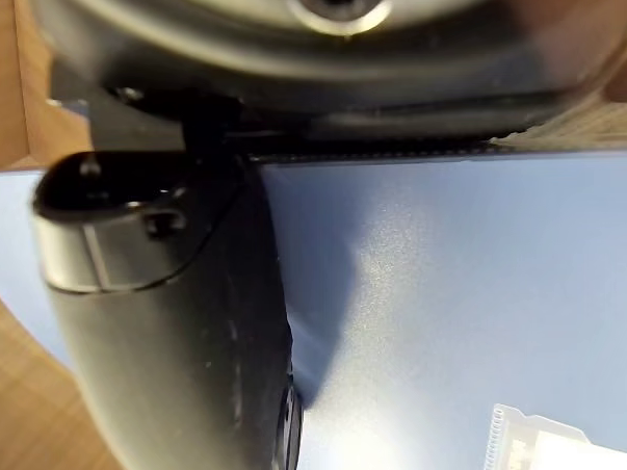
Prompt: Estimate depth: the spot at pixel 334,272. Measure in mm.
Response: The depth is 79mm.

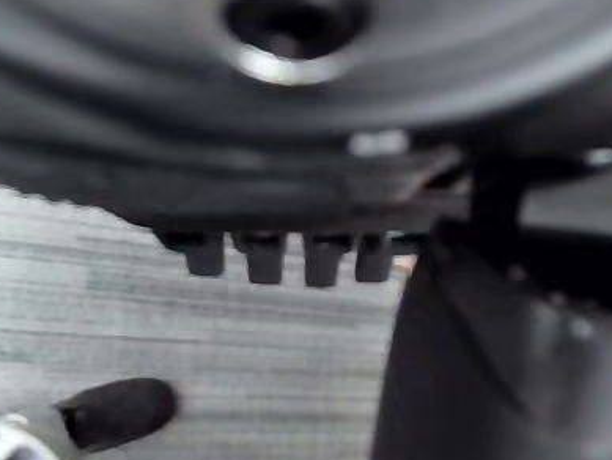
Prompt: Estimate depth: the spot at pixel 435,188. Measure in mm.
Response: The depth is 59mm.

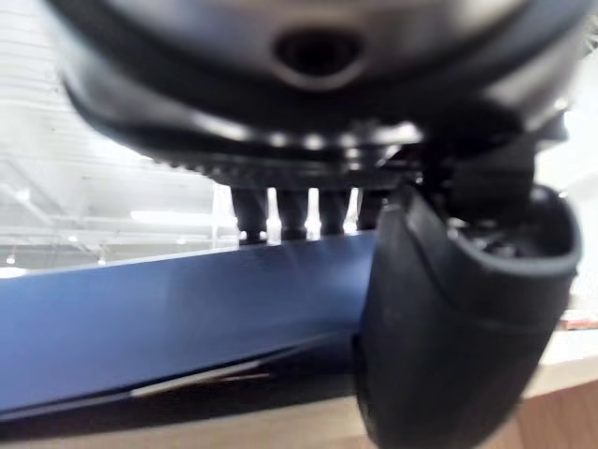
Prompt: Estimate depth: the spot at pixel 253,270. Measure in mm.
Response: The depth is 84mm.

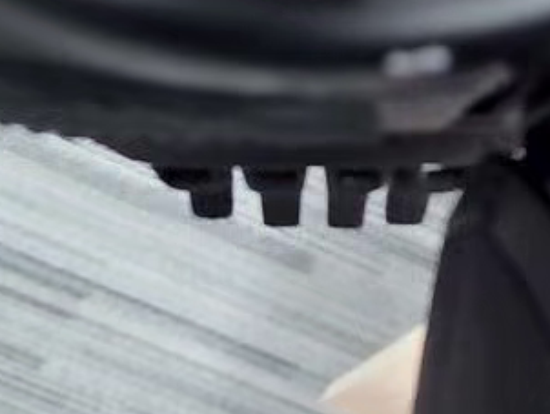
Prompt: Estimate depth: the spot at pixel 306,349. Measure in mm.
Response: The depth is 600mm.

